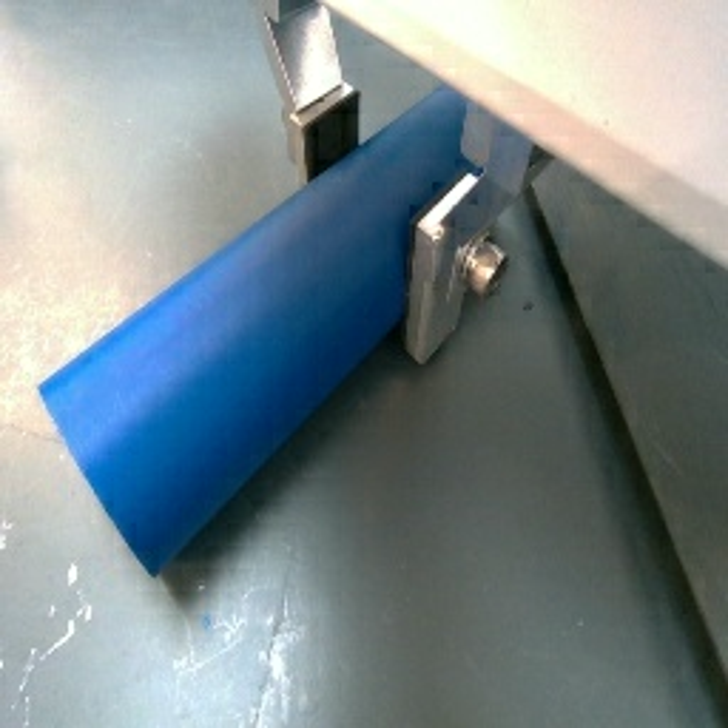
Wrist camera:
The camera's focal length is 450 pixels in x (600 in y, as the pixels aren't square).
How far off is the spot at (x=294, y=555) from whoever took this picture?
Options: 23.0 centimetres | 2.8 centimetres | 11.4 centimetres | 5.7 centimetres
11.4 centimetres
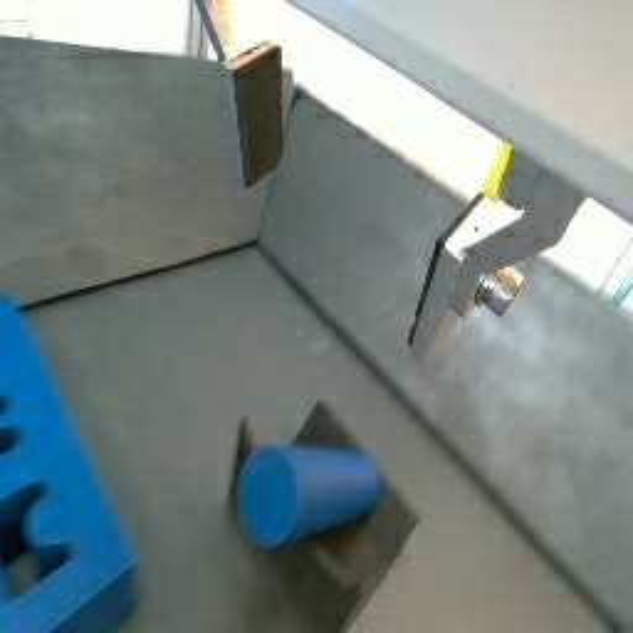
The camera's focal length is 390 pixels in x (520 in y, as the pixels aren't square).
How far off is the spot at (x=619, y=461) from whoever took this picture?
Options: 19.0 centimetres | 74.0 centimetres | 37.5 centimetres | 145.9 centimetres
37.5 centimetres
